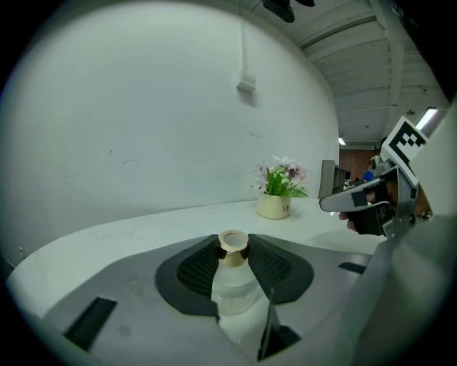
(1) The gold cap near (x=233, y=246) and the flower pot near (x=273, y=207): which one is nearer to the camera?
Solution: The gold cap
(2) The length of the flower pot near (x=273, y=207) is what? Give it in inches.
Solution: Approximately 4.2 inches
